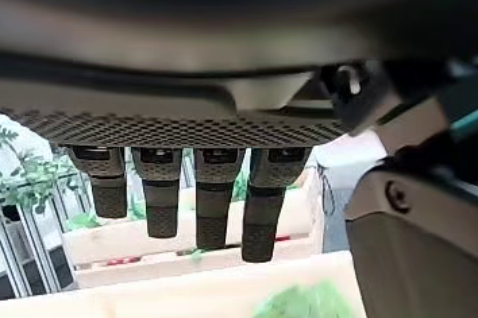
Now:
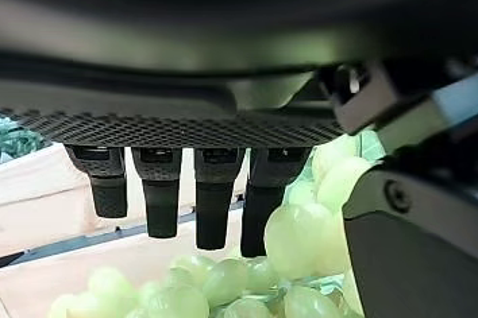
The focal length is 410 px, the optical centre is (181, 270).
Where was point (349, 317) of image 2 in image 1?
out of view
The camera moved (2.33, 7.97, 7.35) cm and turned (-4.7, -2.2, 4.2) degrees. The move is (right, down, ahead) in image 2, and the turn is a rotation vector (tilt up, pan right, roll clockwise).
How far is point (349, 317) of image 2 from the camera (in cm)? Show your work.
In image 1: out of view, so can't triangulate
Estimated depth ≈ 17.2 cm
